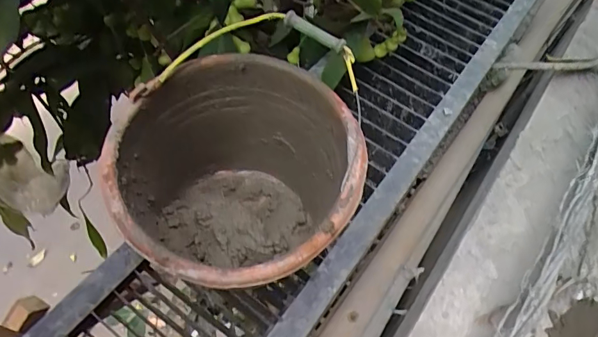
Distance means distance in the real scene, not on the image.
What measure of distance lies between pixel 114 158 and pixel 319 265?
30.4 cm

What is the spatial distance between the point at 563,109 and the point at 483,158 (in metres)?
0.666

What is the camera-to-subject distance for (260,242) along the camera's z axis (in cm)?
48.7

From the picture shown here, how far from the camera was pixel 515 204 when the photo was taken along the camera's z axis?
2.700ft

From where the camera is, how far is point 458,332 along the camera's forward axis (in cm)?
69.3

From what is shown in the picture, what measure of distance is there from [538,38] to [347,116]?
1220 mm

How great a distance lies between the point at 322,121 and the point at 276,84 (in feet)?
0.245

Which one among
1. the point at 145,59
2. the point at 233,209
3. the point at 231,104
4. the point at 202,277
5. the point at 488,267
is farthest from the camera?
the point at 488,267

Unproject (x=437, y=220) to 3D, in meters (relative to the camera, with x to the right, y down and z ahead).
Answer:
(0.315, 0.119, 1.002)

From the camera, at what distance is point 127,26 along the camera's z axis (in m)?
0.767

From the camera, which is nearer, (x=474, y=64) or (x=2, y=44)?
(x=2, y=44)

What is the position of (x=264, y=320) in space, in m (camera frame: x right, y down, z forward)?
(-0.049, 0.216, 0.625)

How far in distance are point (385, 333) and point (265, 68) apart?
0.661 m

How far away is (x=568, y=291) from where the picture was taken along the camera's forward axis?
0.716 metres

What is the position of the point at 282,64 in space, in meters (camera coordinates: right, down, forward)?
(-0.021, -0.129, 0.547)

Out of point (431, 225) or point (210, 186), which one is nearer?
point (210, 186)

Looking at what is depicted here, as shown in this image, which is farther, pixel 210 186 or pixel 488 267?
pixel 488 267

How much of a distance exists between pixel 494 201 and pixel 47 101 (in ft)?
2.792

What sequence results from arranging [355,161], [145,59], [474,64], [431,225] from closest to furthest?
[355,161], [145,59], [474,64], [431,225]

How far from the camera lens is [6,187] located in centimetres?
84.4

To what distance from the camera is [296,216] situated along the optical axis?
1.900 feet

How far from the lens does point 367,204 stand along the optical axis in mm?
659

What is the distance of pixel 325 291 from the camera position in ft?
1.907
